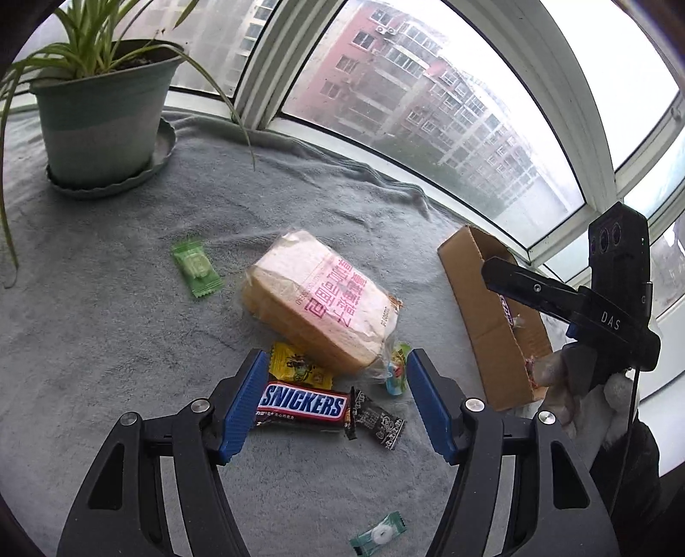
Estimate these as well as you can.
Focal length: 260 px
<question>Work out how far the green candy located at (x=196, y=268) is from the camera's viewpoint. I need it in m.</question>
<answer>About 0.17 metres.</answer>
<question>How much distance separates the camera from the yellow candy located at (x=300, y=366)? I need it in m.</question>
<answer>About 0.17 metres.</answer>
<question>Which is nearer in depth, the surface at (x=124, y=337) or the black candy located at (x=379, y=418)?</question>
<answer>The surface at (x=124, y=337).</answer>
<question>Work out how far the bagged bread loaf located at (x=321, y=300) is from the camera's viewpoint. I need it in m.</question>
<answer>About 0.17 metres.</answer>
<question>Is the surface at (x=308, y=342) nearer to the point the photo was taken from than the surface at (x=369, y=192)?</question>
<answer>Yes.</answer>
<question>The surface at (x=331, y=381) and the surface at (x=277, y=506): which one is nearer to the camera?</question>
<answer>The surface at (x=277, y=506).</answer>
